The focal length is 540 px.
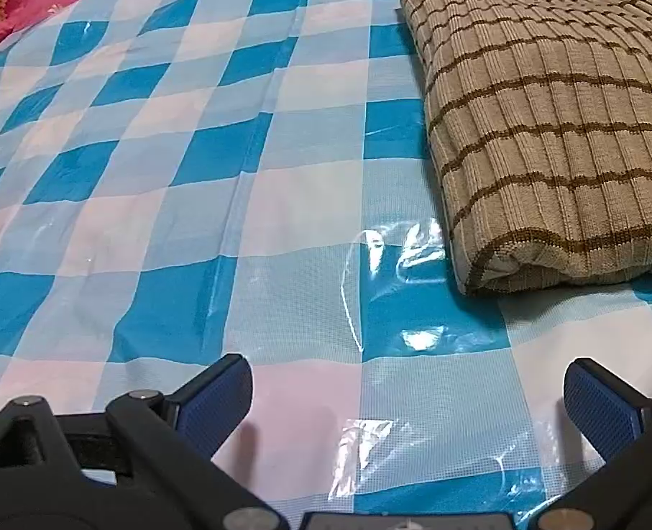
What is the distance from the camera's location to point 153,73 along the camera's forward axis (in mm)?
394

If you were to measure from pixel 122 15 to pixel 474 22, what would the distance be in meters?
0.394

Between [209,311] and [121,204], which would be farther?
[121,204]

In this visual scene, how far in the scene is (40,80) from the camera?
1.461ft

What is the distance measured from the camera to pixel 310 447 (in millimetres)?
173

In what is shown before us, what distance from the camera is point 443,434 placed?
167mm

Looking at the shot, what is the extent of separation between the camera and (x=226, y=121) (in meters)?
0.321

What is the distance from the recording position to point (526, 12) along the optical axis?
0.246 m

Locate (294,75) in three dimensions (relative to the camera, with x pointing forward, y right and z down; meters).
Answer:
(0.339, -0.023, -0.124)

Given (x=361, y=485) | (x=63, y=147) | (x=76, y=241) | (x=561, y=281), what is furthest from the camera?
(x=63, y=147)

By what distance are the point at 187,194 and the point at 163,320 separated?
81mm

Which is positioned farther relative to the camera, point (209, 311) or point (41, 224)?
point (41, 224)

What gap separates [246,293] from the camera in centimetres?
22.5

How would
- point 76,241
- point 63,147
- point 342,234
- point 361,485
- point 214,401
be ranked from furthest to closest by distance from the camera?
point 63,147, point 76,241, point 342,234, point 361,485, point 214,401

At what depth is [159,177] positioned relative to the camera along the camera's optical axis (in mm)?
295

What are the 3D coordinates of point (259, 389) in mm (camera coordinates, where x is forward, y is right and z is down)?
(193, -25, 45)

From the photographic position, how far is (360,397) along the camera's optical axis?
0.183 metres

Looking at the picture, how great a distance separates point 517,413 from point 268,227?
0.457 ft

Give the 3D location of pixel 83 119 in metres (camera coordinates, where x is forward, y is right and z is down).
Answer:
(0.366, -0.187, -0.106)

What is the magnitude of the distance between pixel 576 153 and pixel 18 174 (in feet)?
1.156

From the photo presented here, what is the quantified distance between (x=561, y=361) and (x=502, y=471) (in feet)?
0.148

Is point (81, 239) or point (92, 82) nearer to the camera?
point (81, 239)

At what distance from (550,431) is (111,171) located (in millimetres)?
279
